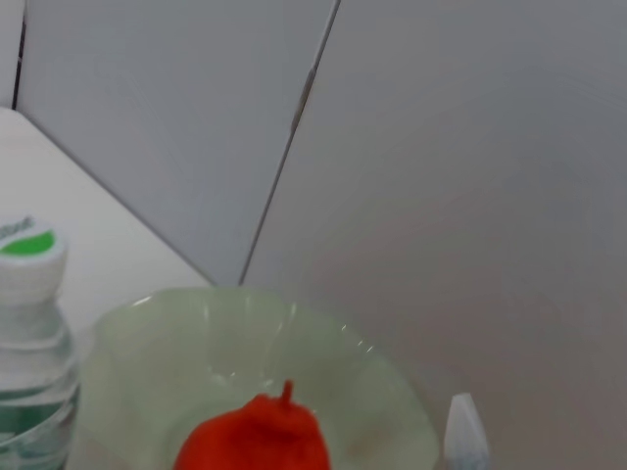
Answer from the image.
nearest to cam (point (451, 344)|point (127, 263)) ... point (451, 344)
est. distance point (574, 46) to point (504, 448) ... 23.7 cm
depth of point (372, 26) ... 37.6 cm
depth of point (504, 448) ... 36.8 cm
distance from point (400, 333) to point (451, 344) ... 3.8 cm
